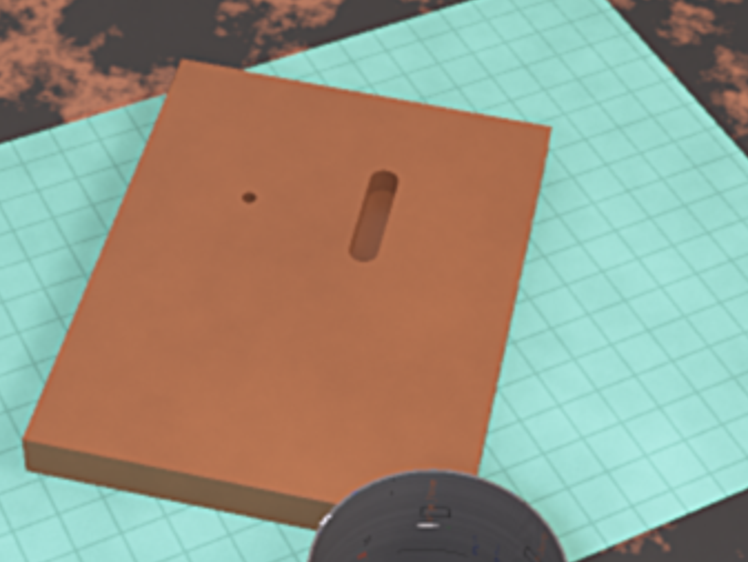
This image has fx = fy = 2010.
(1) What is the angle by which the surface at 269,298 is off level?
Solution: 0°.
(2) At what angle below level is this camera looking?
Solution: 48°.
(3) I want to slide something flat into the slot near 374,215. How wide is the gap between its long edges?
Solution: 0.5in.
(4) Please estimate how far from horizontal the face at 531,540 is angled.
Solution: 88°.
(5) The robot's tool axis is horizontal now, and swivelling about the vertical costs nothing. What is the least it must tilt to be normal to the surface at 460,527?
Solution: 2°.
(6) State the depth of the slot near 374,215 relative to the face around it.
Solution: 0.5in.
